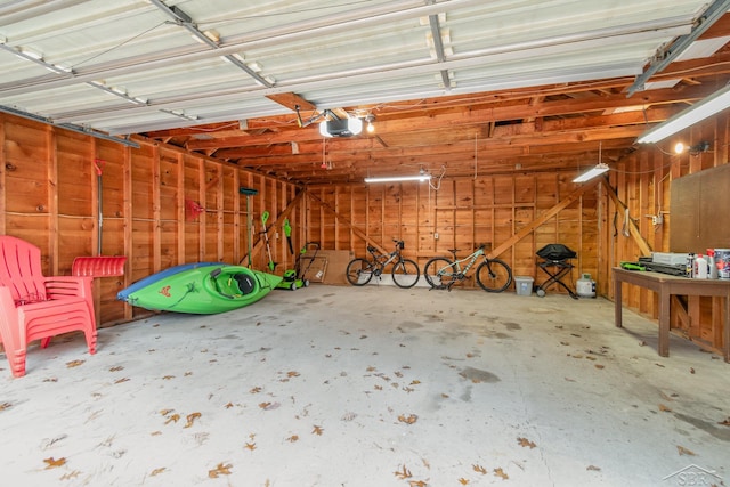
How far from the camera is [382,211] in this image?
8281 mm

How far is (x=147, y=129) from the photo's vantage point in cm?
350

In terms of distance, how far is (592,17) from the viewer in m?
1.65

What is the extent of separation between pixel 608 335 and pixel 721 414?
1.83 meters

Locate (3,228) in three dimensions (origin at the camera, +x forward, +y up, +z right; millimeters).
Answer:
(3229, 154, -3760)

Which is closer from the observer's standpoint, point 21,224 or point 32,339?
point 32,339

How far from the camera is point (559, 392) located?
7.91ft

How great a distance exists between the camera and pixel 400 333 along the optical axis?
391 cm

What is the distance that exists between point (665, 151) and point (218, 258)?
7.40 metres

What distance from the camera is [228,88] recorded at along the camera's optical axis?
97.3 inches

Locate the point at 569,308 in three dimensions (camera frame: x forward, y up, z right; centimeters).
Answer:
(536, -112, 354)

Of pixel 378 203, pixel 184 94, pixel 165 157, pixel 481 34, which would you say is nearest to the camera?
pixel 481 34

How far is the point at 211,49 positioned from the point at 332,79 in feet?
2.58

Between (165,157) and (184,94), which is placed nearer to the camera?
(184,94)

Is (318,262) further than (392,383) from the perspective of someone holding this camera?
Yes

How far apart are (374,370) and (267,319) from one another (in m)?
2.29

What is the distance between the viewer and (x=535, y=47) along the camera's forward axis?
1842 mm

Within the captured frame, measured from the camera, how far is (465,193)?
7664mm

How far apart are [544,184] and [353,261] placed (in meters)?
4.93

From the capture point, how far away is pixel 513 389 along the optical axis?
8.08 ft

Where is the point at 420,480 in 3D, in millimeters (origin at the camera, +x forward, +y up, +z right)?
(1526, -1168, 272)

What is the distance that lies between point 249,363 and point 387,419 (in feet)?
5.09

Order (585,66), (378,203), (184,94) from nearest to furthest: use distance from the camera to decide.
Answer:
(585,66) < (184,94) < (378,203)
